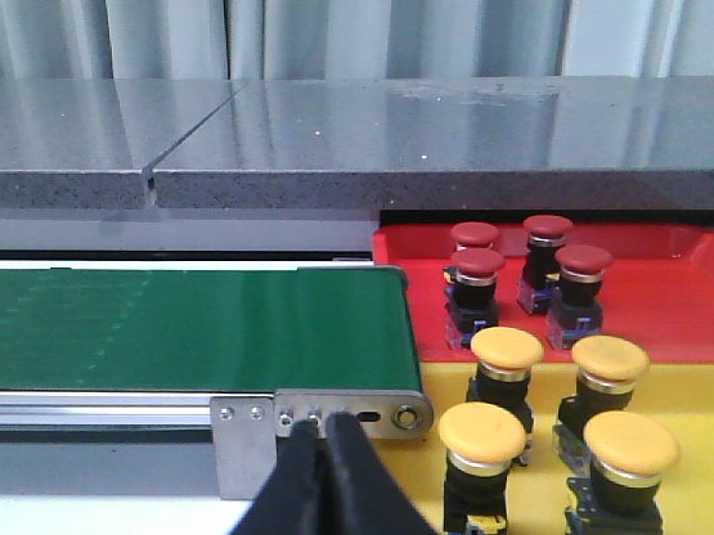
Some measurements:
point-to-point distance the yellow button seen at (477, 431)–the round red button seen at (472, 232):
24.2 cm.
the yellow button seen at (477, 431) width across:
3.7 cm.
the yellow button seen at (477, 431) depth:
28.3 cm.
depth of the round red button seen at (472, 232):
49.3 cm.
